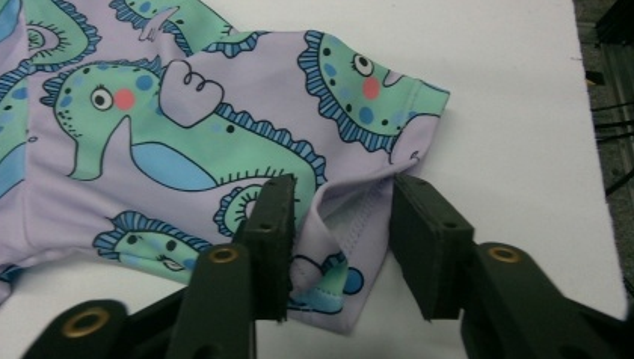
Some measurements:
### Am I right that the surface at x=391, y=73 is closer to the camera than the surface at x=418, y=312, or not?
No

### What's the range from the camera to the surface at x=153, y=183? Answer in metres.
Maybe 0.117 meters.

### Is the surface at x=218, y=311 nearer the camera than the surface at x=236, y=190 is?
Yes

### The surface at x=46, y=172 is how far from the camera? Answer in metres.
Depth: 0.109 meters.

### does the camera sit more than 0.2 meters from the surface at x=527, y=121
No

